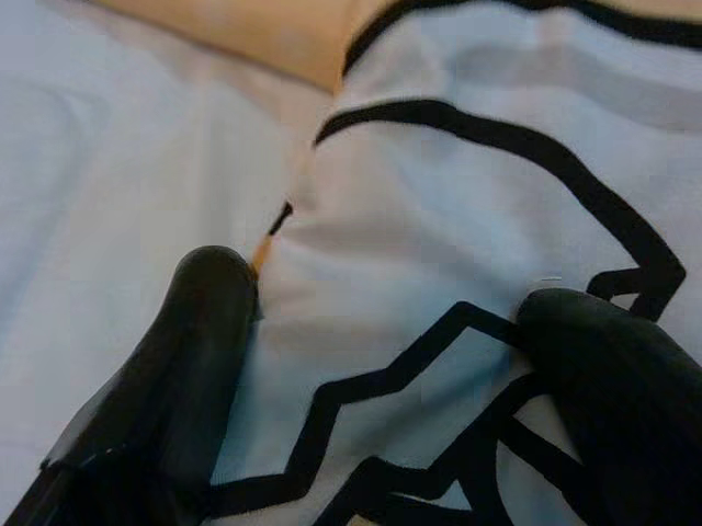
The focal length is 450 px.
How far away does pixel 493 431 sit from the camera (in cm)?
8.4

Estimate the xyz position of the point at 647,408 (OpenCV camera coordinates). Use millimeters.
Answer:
(40, 20, 61)

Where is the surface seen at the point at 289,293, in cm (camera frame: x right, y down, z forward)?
(-1.4, 0.6, 9.0)

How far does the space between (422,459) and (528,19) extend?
0.099 m

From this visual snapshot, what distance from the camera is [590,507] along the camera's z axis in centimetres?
8.2

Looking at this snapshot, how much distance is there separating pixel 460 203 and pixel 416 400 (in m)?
0.040

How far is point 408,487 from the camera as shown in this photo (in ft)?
0.259

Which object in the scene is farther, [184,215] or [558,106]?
[184,215]

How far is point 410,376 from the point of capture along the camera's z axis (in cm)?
8.3

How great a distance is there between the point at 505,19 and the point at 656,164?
0.046m

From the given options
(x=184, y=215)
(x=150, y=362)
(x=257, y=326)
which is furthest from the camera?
(x=184, y=215)

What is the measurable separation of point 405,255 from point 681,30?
0.097m

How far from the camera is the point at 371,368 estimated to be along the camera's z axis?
83 millimetres

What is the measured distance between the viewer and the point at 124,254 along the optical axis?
0.377ft

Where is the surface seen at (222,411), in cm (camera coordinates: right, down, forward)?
(-2.2, 2.4, 7.3)

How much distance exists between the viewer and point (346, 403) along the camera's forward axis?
0.081 meters

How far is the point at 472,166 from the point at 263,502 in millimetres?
79

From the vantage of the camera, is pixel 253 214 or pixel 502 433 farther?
pixel 253 214

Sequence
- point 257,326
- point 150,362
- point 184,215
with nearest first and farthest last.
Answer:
1. point 150,362
2. point 257,326
3. point 184,215

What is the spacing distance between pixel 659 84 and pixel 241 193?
0.339 ft

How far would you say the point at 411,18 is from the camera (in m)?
0.099

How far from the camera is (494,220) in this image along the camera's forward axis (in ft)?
0.302
